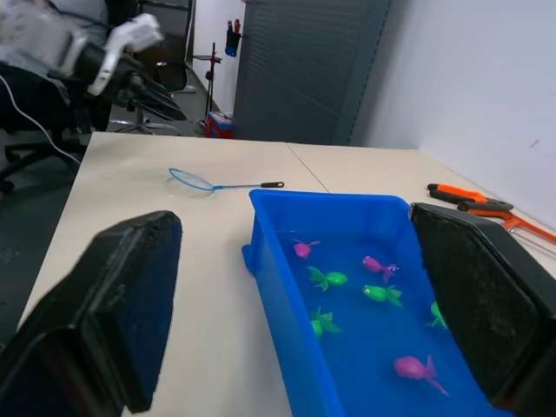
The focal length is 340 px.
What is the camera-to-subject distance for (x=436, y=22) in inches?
32.64

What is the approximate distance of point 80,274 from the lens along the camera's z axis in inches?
2.44

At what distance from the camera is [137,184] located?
47.6cm

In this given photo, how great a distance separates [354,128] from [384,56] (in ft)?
0.750

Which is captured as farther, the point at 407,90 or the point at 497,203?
the point at 407,90

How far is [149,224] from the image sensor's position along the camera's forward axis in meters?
0.081

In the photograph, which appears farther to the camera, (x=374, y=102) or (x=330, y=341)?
(x=374, y=102)

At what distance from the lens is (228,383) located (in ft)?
0.844

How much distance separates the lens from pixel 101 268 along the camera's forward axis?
0.063 meters

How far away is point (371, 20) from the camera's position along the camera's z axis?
90.0 centimetres

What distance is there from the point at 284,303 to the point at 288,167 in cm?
42.4

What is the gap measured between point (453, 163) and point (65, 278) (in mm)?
901

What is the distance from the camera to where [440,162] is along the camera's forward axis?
85.4cm

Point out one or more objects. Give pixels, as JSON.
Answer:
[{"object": "tub", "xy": [330, 198]}]

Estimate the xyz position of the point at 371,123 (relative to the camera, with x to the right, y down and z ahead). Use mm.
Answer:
(280, -248, 1044)

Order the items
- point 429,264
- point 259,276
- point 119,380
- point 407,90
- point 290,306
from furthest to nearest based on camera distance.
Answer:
point 407,90
point 259,276
point 290,306
point 429,264
point 119,380

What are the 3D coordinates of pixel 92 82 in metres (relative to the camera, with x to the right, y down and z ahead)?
(-0.226, -0.148, 0.410)

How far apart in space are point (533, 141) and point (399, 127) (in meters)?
0.335
